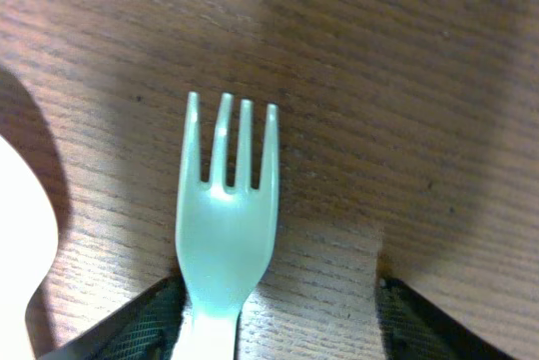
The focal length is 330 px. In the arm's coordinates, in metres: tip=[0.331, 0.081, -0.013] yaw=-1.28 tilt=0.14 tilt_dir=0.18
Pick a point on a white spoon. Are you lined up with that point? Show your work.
White spoon: at (5, 215)
Going straight down, the gripper lands at: (274, 292)
Gap right in the image ~ -0.069 m
Gap up in the image ~ 0.026 m
Image right, in the arm's axes = (cos(yaw), sin(yaw)) = (cos(-1.28), sin(-1.28)) = (0.287, -0.958)
Image up, in the arm's axes = (-sin(yaw), cos(yaw)) = (0.958, 0.287)
Move = gap right * image right + gap up * image up = -0.069 * (0.287, -0.958) + 0.026 * (0.958, 0.287) = (0.005, 0.074) m
Goal = tip + move = (0.331, 0.081) + (0.005, 0.074) = (0.336, 0.155) m
Distance to move = sqrt(0.005**2 + 0.074**2) = 0.074 m
Lined up (within 0.02 m)? 0.074 >= 0.02, so no
